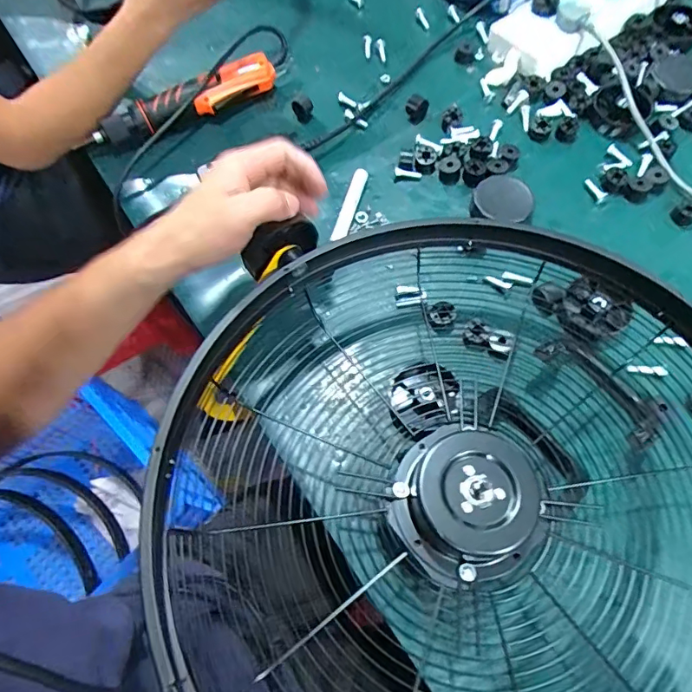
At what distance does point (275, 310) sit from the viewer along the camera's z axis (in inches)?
16.79

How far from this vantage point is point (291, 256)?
401 mm

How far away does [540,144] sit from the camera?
1.912 ft

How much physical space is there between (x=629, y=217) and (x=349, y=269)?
33.7 centimetres

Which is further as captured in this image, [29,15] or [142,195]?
[29,15]

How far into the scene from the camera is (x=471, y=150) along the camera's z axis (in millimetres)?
571

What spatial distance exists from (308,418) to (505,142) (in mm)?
399

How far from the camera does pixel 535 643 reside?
387 mm

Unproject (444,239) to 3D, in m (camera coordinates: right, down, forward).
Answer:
(0.089, -0.096, 0.441)

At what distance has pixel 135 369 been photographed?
126.7 cm

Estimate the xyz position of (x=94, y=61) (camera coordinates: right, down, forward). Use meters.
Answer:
(-0.348, -0.393, 0.671)

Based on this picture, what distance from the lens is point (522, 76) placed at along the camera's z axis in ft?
1.984

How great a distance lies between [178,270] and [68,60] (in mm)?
532

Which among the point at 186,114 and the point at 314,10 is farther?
the point at 314,10

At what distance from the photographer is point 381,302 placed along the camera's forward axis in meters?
0.476

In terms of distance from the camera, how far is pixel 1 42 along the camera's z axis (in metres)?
0.698

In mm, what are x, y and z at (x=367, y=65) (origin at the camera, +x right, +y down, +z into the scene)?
(29, -383, 663)

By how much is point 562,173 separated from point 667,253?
145 mm

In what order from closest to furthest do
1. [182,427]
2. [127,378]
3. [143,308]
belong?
[182,427] < [143,308] < [127,378]

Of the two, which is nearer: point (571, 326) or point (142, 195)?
point (571, 326)

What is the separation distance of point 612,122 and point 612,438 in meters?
0.383

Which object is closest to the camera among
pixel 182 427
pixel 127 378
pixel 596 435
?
pixel 182 427

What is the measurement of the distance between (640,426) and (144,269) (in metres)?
0.454
